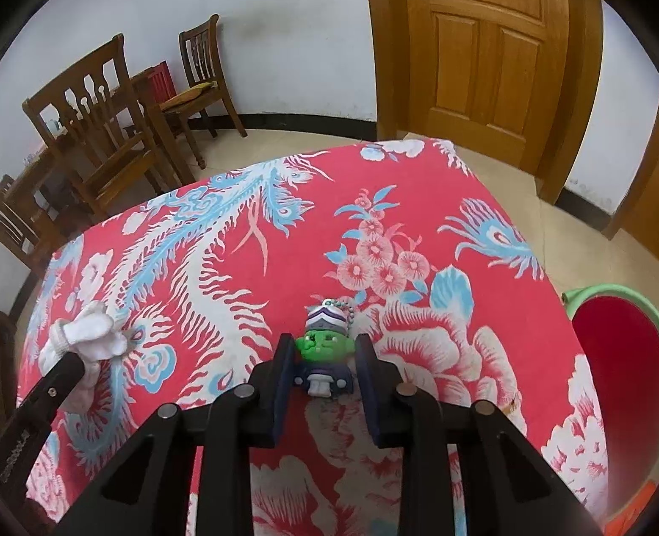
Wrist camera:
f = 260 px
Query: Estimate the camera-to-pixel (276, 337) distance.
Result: 0.137 m
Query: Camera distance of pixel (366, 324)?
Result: 0.136 m
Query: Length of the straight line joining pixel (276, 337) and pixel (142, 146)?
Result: 1.115 m
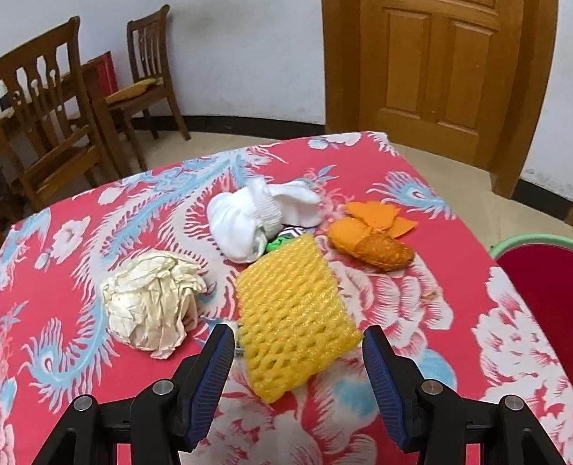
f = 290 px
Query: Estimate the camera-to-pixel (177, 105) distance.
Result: 1.600 m
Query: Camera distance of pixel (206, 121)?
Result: 1.727 m
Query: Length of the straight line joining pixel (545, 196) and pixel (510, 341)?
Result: 1.364 m
